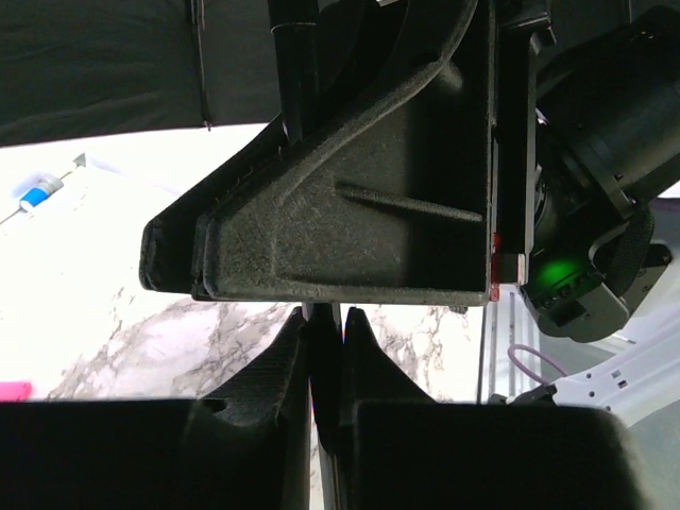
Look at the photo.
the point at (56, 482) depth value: 3.1 cm
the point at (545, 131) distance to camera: 20.7 cm
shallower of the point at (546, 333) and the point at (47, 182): The point at (546, 333)
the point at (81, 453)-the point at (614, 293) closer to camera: The point at (81, 453)
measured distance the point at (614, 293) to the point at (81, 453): 25.4 cm
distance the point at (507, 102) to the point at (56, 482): 14.0 cm
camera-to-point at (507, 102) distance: 13.7 cm
